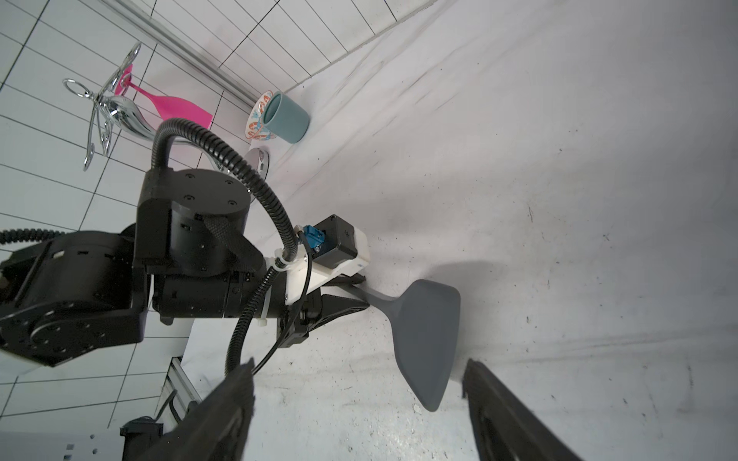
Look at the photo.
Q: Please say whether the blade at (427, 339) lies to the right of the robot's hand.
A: yes
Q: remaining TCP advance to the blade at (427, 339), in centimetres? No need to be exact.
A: 11 cm
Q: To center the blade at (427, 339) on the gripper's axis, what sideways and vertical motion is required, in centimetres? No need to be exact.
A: right by 6 cm, down by 10 cm
